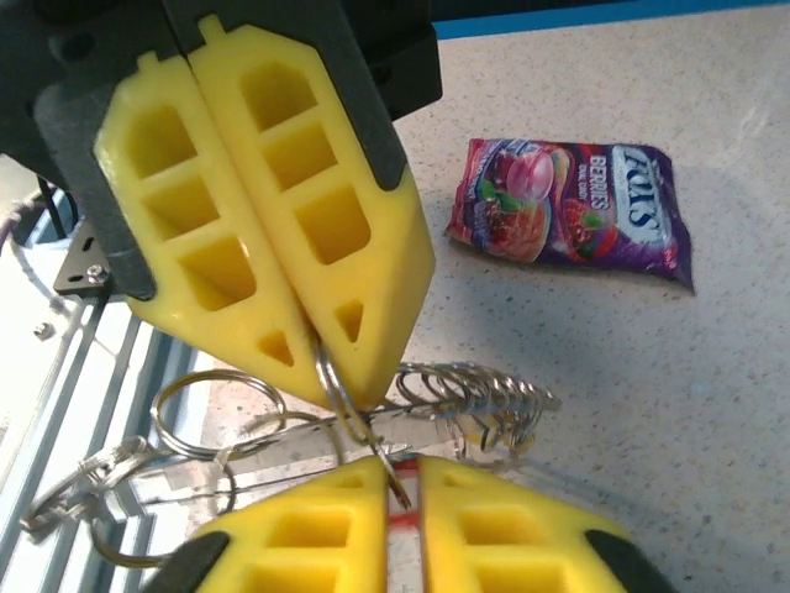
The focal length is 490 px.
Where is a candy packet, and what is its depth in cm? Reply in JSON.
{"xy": [536, 200], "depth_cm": 32.9}
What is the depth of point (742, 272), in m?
0.316
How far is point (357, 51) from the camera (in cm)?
7.7
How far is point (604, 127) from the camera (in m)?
0.426
